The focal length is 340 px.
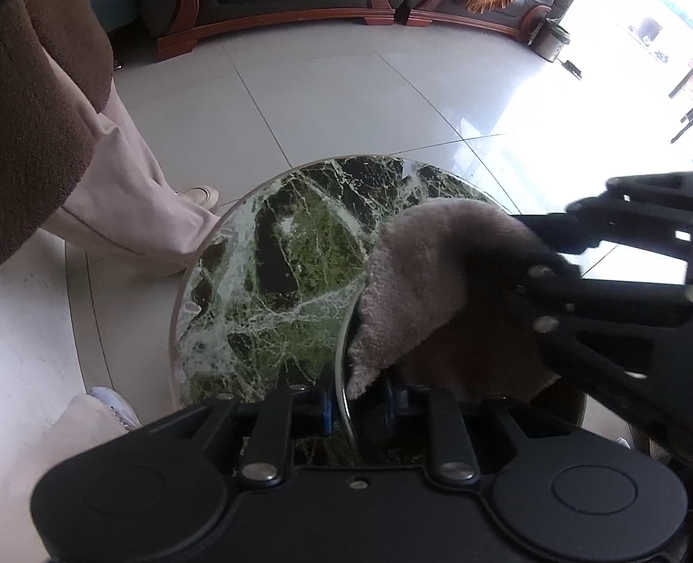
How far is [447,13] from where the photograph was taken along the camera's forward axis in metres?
1.300

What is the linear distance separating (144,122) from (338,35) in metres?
0.892

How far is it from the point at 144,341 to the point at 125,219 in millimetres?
312

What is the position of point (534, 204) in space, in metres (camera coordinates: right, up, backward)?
(0.603, 0.257, -0.943)

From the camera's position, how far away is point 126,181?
370 millimetres

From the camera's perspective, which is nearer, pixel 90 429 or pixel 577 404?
pixel 577 404

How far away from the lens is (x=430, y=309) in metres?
0.139

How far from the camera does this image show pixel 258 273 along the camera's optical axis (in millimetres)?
198

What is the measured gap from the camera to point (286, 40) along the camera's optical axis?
1108 mm

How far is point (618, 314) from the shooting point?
0.259 ft

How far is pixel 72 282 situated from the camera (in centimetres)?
61.2

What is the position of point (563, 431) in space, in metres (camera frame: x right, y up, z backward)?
(0.056, -0.038, -0.067)

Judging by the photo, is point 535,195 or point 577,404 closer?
point 577,404

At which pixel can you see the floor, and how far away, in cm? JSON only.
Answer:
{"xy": [305, 98], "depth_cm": 96.4}

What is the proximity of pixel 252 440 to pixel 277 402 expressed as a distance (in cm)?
2.4

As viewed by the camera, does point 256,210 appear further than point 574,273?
Yes

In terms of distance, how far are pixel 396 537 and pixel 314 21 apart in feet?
5.659

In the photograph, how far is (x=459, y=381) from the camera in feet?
0.478
